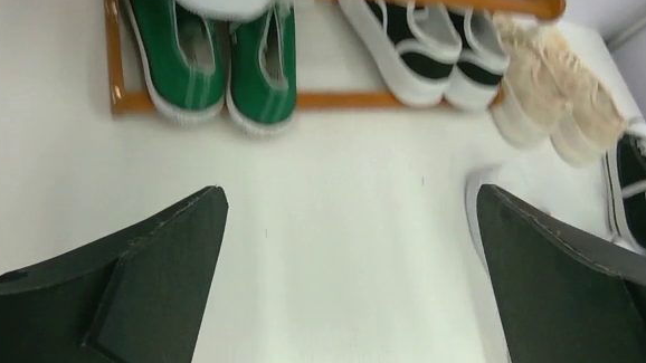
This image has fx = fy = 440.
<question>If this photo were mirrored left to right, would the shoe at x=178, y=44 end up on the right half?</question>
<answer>Yes</answer>
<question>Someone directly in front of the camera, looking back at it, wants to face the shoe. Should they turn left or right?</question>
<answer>Right</answer>
